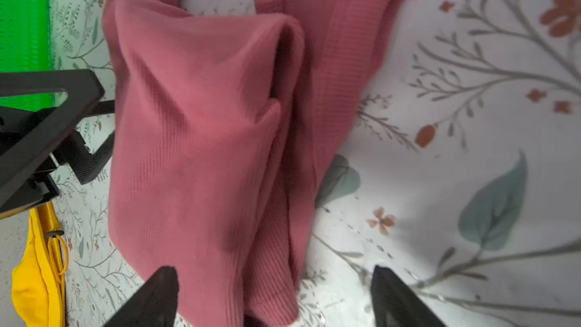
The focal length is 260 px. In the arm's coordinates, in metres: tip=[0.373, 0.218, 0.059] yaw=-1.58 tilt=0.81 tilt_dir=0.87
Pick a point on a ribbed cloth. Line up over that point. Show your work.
Ribbed cloth: pixel (237, 93)
Going straight down, the gripper lands at: (329, 243)
Offset right in the image ≈ -0.014 m
Offset up in the image ≈ 0.065 m
Image right, in the arm's axes = (cos(yaw), sin(yaw)) = (cos(-1.58), sin(-1.58)) = (-0.009, -1.000)
Image up, in the arm's axes = (-sin(yaw), cos(yaw)) = (1.000, -0.009)
Move = offset right * image right + offset up * image up = -0.014 * (-0.009, -1.000) + 0.065 * (1.000, -0.009) = (0.065, 0.013) m
New position = tip + move = (0.373, 0.218) + (0.065, 0.013) = (0.438, 0.231) m
Distance to move = sqrt(0.065^2 + 0.013^2) = 0.066 m
Already lined up (within 0.02 m)? 0.066 >= 0.02, so no
